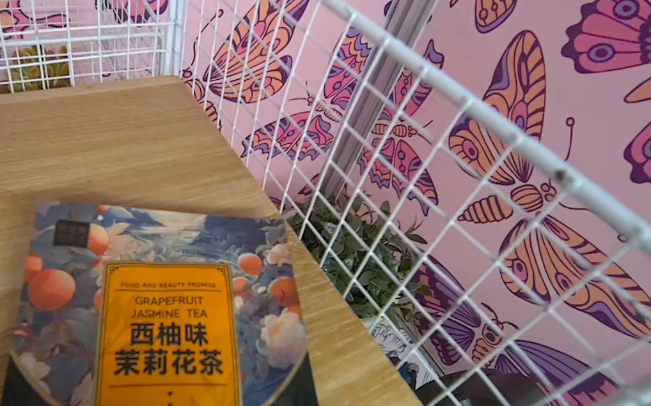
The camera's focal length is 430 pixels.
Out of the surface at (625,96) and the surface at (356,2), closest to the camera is the surface at (625,96).
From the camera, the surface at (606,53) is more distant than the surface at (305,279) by 13.7 in.
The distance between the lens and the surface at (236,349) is 4.2 in.
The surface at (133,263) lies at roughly 4.4 in from the camera.
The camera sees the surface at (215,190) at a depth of 6.2 in.
